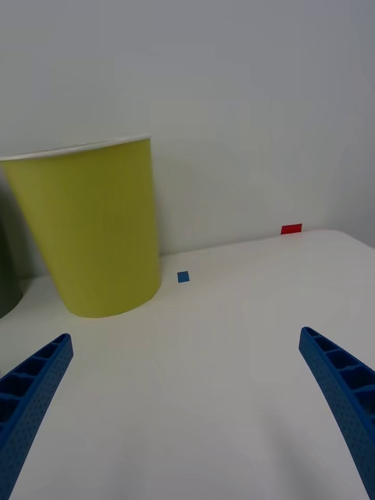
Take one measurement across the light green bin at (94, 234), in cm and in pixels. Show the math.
Actual span ≈ 16.3 cm
Opposite edges: (35, 239), (155, 222)
Span in the image = √((155 - 35)² + (239 - 222)²) = 121 px
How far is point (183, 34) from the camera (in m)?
0.468
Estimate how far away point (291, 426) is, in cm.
25.1
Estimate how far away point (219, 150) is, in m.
0.544
